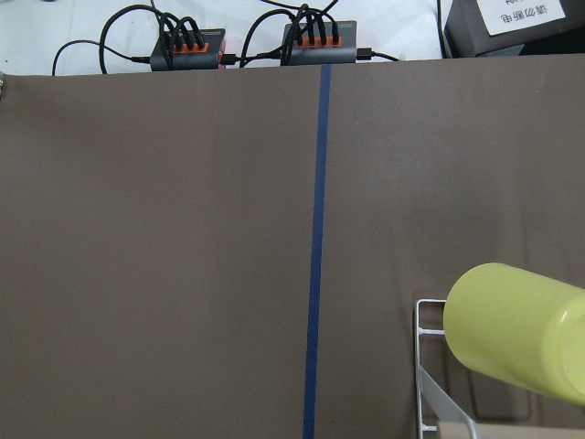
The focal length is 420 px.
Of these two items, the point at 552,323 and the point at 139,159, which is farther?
the point at 139,159

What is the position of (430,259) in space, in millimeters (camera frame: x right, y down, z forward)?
(124, 37, 384)

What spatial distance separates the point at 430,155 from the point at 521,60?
0.13m

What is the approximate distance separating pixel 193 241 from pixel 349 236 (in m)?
0.15

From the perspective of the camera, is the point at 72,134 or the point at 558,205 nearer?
the point at 558,205

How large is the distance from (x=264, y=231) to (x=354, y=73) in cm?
18.4

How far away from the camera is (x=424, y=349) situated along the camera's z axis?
1.207 ft

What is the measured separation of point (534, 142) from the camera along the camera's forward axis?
39.0 cm

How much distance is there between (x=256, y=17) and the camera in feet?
1.89

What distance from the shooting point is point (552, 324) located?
21.3 cm

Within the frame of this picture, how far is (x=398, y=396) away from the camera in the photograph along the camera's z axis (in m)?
0.37

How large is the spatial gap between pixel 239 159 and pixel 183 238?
9.7 centimetres

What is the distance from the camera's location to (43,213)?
0.45 meters

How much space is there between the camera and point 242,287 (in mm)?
405

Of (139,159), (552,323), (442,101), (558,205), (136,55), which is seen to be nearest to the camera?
(552,323)

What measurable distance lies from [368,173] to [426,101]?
0.09m

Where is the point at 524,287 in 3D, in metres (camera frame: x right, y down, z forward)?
(0.133, 0.040, 0.244)

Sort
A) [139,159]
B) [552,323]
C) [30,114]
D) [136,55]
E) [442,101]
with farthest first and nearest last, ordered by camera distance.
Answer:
[136,55], [30,114], [139,159], [442,101], [552,323]

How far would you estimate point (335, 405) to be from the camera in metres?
0.37

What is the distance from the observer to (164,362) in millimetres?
403

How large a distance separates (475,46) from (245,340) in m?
0.39

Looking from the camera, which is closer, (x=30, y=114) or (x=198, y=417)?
(x=198, y=417)

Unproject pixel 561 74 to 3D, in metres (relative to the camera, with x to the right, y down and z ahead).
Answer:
(0.253, -0.136, 0.397)
